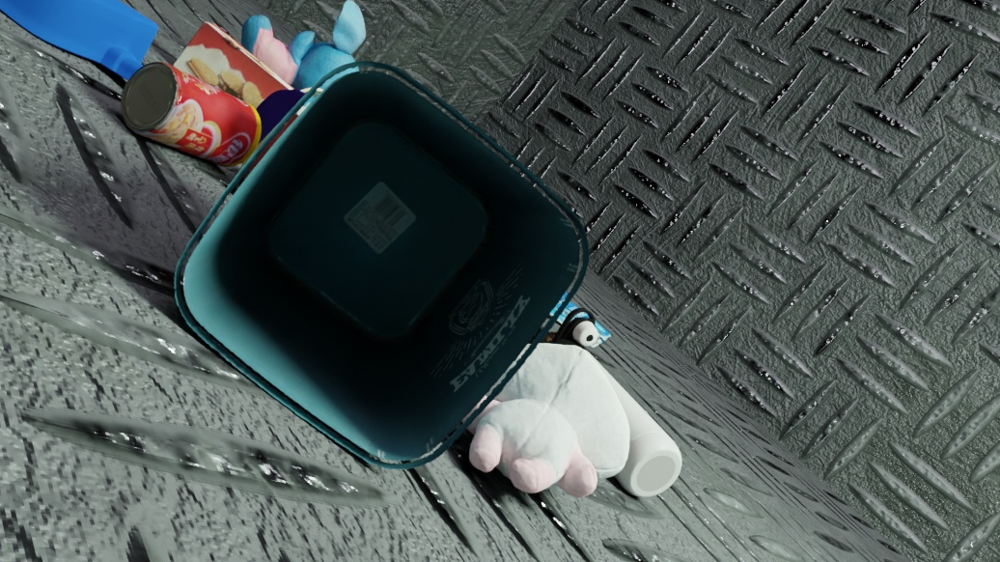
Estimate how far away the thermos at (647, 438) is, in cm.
97.0
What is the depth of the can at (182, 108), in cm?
81.0
